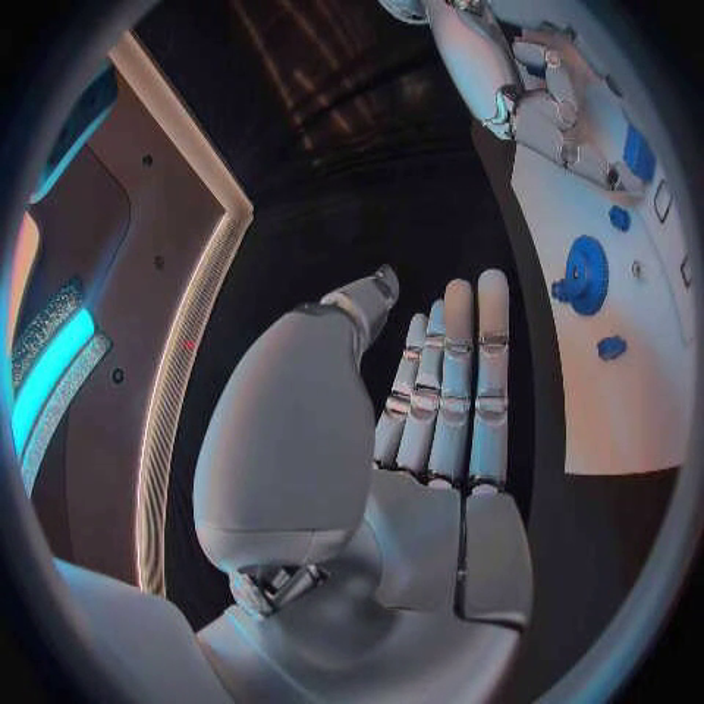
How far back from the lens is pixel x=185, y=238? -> 116.2 cm
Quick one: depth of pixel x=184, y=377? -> 112.0 cm
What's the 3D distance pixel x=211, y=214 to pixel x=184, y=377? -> 117.0 cm
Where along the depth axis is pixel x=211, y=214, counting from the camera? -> 135.5 cm
